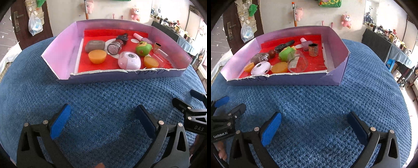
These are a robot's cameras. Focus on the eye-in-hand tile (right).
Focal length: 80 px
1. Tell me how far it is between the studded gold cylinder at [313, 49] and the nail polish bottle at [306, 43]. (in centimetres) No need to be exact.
Approximately 6 cm
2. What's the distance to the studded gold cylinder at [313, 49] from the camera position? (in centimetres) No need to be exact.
Approximately 18 cm
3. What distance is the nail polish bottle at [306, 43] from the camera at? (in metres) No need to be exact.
Approximately 0.22 m
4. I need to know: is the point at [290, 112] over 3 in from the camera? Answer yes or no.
Yes
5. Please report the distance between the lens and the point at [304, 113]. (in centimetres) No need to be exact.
Approximately 11 cm
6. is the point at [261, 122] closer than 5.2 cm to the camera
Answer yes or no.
No
